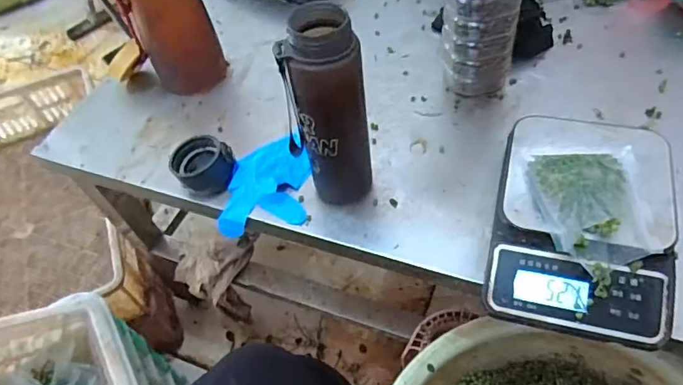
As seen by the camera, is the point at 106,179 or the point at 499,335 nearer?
the point at 499,335

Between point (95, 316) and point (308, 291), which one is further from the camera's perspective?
point (308, 291)

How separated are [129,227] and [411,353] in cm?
47.5

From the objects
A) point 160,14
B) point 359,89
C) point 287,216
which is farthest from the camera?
point 160,14

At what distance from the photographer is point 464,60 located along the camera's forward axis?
58.7 cm

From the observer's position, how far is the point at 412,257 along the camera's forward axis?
489 millimetres

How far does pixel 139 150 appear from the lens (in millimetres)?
626

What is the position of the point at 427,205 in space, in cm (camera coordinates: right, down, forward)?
(9.0, 1.4, 52.3)

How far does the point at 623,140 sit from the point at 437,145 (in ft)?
0.624

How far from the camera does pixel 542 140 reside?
49.1cm

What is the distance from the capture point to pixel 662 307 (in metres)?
0.399

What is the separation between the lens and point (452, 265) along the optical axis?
18.74 inches

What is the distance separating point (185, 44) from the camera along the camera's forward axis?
64.6 centimetres

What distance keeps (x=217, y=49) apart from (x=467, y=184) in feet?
1.225

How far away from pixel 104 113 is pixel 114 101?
0.084 feet

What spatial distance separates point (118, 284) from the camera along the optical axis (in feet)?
2.487

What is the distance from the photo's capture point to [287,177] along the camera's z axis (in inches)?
22.13

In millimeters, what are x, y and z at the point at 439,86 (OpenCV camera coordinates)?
(124, -134, 633)

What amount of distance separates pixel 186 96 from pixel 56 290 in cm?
46.5

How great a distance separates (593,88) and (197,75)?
50.0cm

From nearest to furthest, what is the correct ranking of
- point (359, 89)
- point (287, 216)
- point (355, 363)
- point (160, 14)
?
point (359, 89)
point (287, 216)
point (160, 14)
point (355, 363)

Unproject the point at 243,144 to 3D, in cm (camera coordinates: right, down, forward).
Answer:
(-11.7, -5.7, 61.2)

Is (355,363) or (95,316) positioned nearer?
(95,316)
